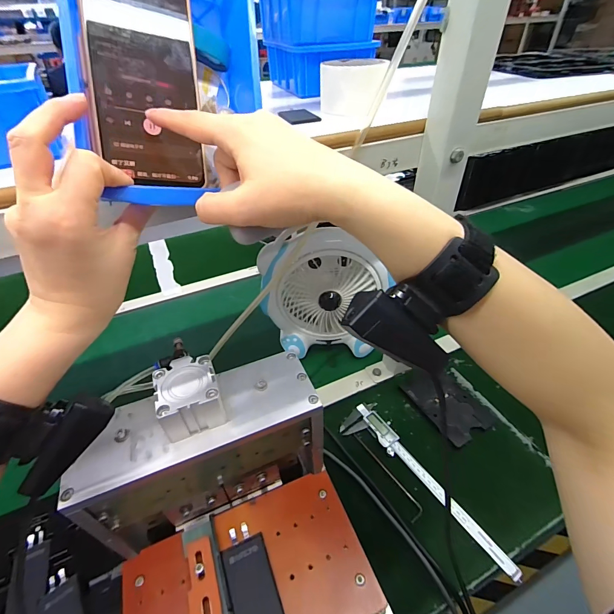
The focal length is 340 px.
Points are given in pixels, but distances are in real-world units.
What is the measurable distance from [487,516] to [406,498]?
109mm

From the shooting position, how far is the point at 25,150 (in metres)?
0.186

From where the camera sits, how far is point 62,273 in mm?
209

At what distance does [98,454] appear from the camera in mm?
295

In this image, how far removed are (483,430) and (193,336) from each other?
2.061 feet

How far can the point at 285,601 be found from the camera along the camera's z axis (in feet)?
1.043

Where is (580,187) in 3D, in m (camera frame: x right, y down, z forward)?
(1.376, -0.600, 1.701)

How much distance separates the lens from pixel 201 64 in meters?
0.305

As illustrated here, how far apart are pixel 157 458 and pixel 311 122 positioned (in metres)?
0.391

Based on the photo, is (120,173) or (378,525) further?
(378,525)

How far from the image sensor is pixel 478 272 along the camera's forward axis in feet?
0.614

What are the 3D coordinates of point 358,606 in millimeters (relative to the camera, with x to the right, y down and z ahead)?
(48, 280, 316)

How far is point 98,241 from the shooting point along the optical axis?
217mm

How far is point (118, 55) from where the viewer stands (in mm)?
246

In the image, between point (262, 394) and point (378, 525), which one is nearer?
point (262, 394)

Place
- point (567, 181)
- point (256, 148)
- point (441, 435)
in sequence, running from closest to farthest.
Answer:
point (256, 148) → point (441, 435) → point (567, 181)

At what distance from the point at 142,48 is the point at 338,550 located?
0.482 meters

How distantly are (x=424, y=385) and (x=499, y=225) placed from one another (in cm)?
101.2

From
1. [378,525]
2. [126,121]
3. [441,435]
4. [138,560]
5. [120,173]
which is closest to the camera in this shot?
[120,173]

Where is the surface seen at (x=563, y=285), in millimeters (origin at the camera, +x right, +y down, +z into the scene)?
(900, -74, 1186)

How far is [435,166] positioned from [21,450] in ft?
1.540

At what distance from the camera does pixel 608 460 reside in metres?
0.198

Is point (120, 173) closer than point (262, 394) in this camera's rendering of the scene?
Yes
